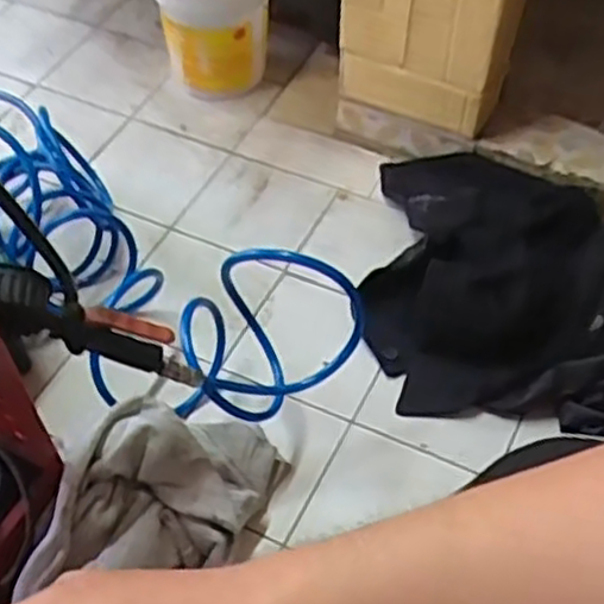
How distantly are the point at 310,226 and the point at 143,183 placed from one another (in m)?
0.289

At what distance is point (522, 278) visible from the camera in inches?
46.15

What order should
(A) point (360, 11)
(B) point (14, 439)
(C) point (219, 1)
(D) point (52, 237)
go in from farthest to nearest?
(C) point (219, 1) → (A) point (360, 11) → (D) point (52, 237) → (B) point (14, 439)

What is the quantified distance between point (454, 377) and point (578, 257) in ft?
0.868

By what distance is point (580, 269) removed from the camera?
120.5 centimetres

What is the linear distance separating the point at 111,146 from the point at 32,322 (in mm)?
739

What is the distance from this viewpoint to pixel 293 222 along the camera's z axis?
1.379 metres

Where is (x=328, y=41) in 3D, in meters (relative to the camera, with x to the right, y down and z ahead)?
(0.047, -0.477, 1.639)

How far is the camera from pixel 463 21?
49.74 inches

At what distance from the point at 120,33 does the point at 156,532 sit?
3.773 feet

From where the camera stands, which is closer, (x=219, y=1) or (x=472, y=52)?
(x=472, y=52)

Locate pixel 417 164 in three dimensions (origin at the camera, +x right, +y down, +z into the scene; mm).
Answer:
(189, -221, 1431)

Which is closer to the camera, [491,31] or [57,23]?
[491,31]

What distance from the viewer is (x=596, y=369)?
1.076 m

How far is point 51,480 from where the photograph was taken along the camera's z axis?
3.003 ft

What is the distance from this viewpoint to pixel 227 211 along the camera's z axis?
1.394 metres

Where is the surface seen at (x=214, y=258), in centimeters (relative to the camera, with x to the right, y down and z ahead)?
(-13.4, -6.3, 128.4)

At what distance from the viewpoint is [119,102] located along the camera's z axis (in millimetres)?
1589

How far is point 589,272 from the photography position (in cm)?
120.0

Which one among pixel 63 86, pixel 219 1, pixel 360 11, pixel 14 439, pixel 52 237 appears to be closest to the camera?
pixel 14 439

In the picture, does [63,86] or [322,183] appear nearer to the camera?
[322,183]

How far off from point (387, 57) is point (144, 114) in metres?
0.455

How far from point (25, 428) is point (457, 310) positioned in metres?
0.593
